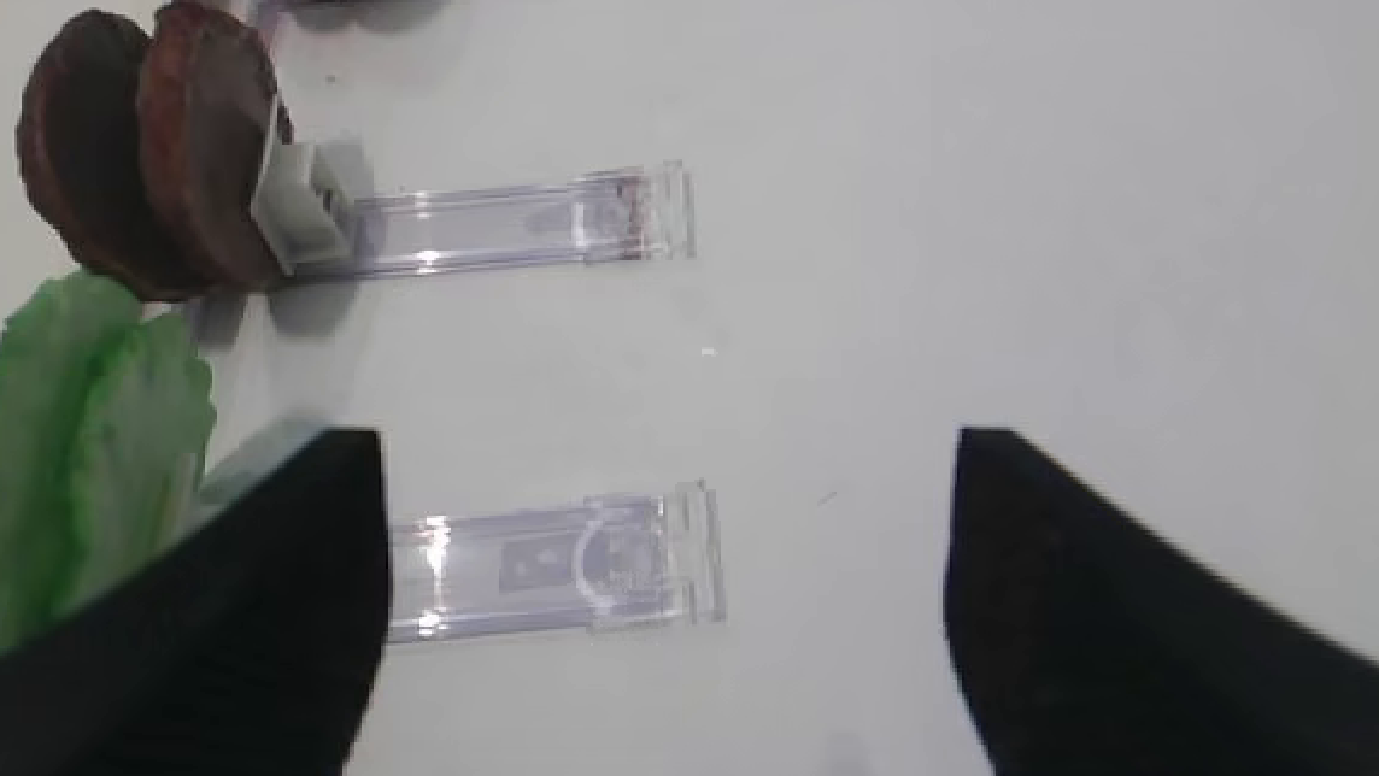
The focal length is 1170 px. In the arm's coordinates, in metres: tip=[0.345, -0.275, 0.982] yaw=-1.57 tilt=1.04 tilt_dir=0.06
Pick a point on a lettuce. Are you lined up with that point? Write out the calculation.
Lettuce: at (73, 444)
Where the gripper would land if lowered straight down: below the image
Offset right in the image ≈ -0.136 m
Offset up in the image ≈ 0.068 m
Image right, in the arm's axes = (cos(yaw), sin(yaw)) = (cos(-1.57), sin(-1.57)) = (0.001, -1.000)
Image up, in the arm's axes = (-sin(yaw), cos(yaw)) = (1.000, 0.001)
Move = offset right × image right + offset up × image up = -0.136 × (0.001, -1.000) + 0.068 × (1.000, 0.001) = (0.068, 0.136) m
New position = tip + move = (0.345, -0.275) + (0.068, 0.136) = (0.413, -0.139) m
Length of the move = √(0.068² + 0.136²) = 0.152 m
Lined up (within 0.02 m)? 0.152 ≥ 0.02, so no
